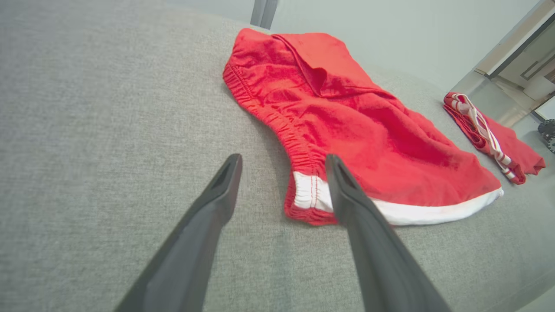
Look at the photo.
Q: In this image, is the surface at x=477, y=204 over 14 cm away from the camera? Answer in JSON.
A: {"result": true}
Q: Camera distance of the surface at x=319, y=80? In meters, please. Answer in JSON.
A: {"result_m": 0.211}
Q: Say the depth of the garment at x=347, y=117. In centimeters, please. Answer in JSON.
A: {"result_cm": 18.9}
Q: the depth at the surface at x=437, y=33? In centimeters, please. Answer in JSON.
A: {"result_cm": 79.3}
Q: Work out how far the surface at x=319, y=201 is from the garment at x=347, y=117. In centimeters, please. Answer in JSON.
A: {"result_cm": 8.4}
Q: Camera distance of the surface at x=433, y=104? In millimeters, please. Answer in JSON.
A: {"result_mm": 394}
